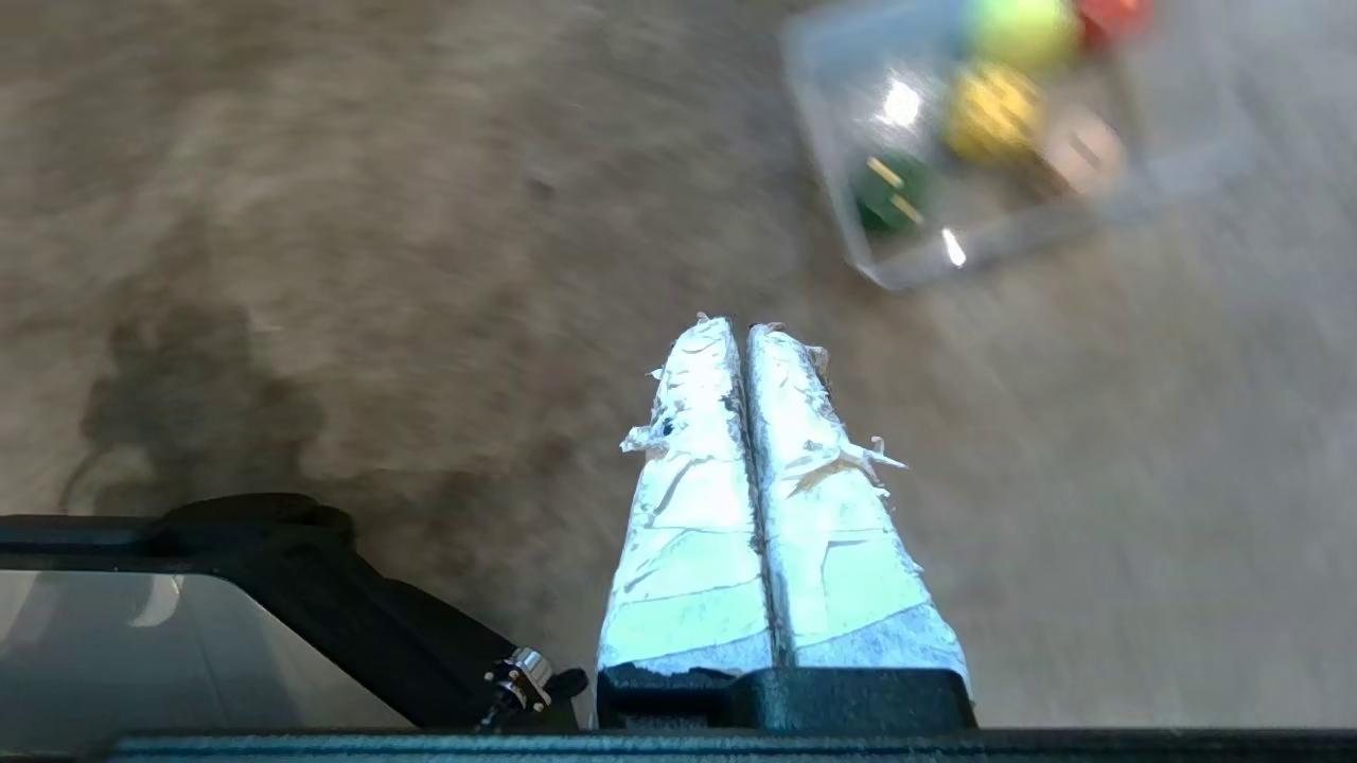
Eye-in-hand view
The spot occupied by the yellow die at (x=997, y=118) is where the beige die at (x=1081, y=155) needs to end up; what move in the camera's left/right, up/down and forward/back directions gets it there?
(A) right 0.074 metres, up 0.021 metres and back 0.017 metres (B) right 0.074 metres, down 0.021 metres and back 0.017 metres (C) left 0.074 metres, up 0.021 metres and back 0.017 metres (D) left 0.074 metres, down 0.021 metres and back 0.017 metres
(C)
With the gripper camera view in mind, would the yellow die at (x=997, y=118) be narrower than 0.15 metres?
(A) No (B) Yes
(B)
